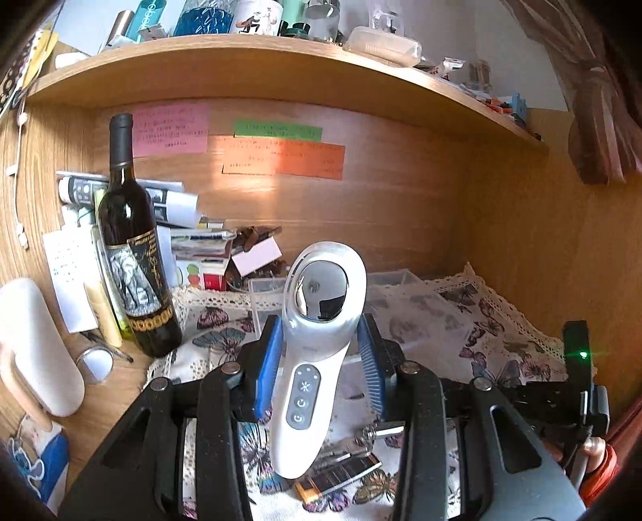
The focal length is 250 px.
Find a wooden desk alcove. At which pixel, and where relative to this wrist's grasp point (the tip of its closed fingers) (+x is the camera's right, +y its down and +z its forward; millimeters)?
(401, 200), offset (165, -154, 346)

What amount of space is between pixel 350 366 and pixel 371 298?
0.569 feet

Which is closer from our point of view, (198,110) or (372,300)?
(198,110)

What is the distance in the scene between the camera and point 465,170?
48.0cm

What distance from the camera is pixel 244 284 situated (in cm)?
36.2

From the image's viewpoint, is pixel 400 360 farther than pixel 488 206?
No

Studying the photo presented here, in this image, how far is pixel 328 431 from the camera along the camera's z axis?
0.653 ft

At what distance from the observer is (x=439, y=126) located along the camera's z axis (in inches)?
14.23

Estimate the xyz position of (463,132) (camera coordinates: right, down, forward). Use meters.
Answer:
(0.260, -0.232, 0.352)

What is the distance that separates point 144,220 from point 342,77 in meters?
0.252

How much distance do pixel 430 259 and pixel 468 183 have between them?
8.17 inches

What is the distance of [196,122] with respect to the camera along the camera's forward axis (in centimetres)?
31.3

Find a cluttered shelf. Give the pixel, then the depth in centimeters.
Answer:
(257, 68), 18.7 centimeters

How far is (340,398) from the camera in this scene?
0.784ft

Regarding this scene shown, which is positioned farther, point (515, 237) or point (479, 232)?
point (479, 232)

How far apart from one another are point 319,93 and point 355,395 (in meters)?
0.381

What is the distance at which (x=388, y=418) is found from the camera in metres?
0.064

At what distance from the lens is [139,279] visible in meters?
0.209

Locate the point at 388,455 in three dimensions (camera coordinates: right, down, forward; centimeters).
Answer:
(6.5, 18.9, 17.4)
